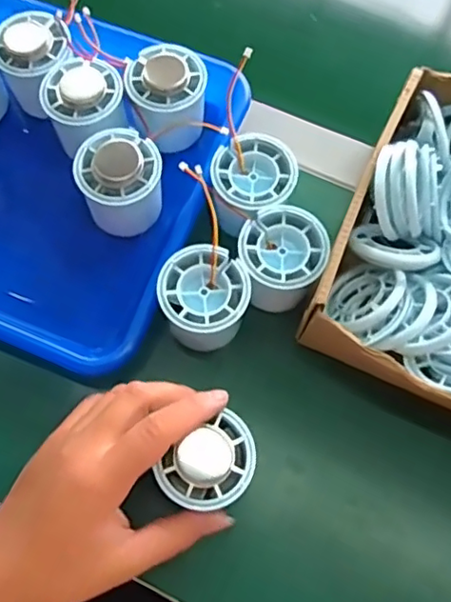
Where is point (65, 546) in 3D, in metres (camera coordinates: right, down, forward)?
(-0.081, 0.124, 0.297)

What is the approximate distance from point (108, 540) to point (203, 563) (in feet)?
0.23

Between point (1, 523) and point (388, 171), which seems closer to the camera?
point (1, 523)

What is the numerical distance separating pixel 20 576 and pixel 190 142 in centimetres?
30.5

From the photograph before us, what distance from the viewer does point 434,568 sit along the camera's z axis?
0.35m

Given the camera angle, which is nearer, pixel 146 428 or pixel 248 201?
pixel 146 428

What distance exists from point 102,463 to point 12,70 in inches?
10.85

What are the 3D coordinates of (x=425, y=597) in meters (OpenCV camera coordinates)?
(0.117, 0.173, 0.350)

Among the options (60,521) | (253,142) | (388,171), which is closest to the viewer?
(60,521)

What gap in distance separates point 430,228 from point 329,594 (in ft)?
0.75

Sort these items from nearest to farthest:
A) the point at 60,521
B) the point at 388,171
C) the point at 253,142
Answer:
the point at 60,521 → the point at 388,171 → the point at 253,142

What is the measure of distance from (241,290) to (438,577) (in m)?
0.20

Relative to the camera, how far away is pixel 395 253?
1.183ft

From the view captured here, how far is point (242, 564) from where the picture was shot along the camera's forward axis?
351 millimetres

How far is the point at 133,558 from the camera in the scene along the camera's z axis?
311 millimetres

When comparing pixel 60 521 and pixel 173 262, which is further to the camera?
pixel 173 262

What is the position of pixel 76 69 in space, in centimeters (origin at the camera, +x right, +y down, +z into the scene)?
(-10.1, -15.7, 39.5)

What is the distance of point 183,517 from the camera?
320 millimetres

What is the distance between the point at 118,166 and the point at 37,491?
0.20 metres

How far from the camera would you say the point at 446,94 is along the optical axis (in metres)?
0.39

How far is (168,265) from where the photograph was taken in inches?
14.03

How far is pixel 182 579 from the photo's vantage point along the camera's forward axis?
1.126 feet

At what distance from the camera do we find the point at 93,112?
0.38 m
